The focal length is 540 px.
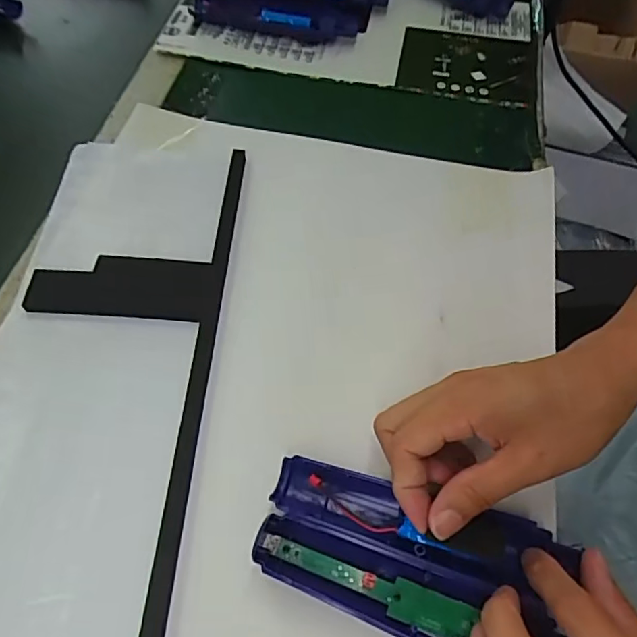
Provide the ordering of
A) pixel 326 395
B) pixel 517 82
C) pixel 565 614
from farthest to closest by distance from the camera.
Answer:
1. pixel 517 82
2. pixel 326 395
3. pixel 565 614

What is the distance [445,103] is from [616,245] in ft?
2.77

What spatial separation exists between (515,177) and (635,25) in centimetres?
195.5

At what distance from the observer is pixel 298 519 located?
295 millimetres

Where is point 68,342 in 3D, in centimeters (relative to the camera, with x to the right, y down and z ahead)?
(-16.7, 1.6, 36.2)

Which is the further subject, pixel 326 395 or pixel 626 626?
pixel 326 395

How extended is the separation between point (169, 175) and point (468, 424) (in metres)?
0.31

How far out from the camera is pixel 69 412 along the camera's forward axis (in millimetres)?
339

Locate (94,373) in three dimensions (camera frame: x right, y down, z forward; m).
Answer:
(-0.146, 0.036, 0.354)

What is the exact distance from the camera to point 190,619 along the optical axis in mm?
315

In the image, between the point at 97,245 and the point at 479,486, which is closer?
the point at 479,486

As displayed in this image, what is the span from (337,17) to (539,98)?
0.22 meters

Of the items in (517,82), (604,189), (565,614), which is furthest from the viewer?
(604,189)

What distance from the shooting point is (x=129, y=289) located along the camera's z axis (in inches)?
14.97

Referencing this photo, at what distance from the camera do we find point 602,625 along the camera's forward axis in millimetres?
232

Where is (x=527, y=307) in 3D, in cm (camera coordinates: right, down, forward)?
(15.7, -0.8, 40.5)

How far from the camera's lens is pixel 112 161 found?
1.490 feet

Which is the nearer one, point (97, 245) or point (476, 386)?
point (476, 386)

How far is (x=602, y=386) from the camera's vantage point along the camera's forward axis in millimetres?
264

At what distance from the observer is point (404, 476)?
284mm

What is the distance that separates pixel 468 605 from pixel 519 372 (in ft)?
0.40

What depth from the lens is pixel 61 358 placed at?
356 mm

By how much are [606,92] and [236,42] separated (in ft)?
3.80
